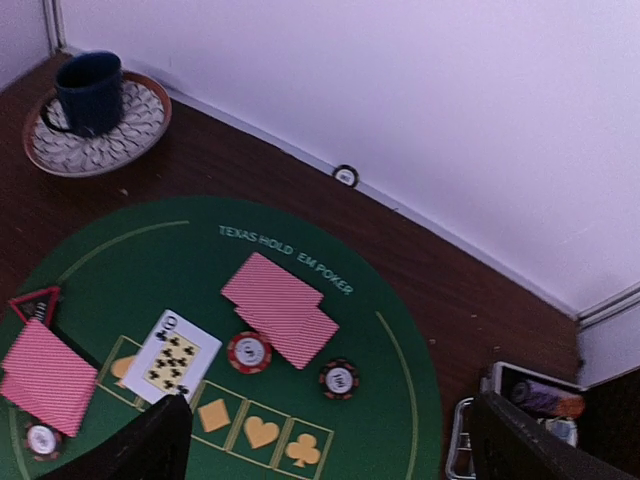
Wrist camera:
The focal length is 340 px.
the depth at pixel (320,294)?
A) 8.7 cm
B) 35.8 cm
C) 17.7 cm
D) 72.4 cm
B
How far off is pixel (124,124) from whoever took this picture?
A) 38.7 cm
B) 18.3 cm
A
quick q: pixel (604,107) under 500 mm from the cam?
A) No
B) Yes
B
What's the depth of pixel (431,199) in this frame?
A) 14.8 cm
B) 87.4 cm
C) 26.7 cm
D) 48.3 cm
D
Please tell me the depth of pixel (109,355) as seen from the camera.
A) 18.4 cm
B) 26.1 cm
B
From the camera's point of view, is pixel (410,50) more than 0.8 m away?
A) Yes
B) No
B
